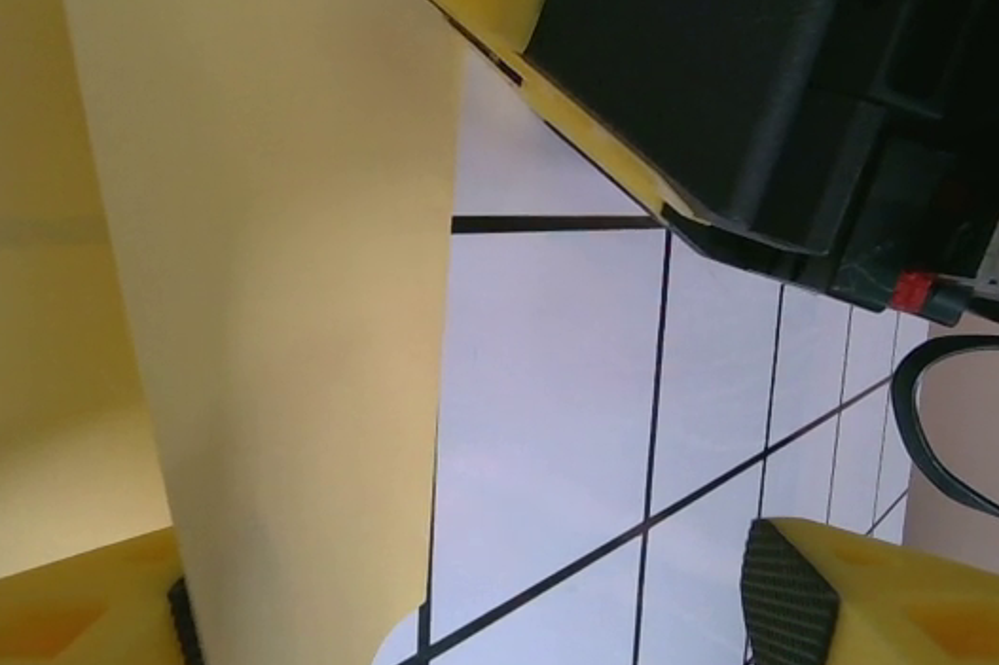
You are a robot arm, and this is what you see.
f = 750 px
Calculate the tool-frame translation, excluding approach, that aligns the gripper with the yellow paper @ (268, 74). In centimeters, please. 4.0 cm to the left and 4.7 cm up
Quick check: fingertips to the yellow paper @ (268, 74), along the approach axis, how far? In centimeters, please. 5.8 cm
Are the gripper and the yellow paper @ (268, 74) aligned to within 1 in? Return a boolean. False
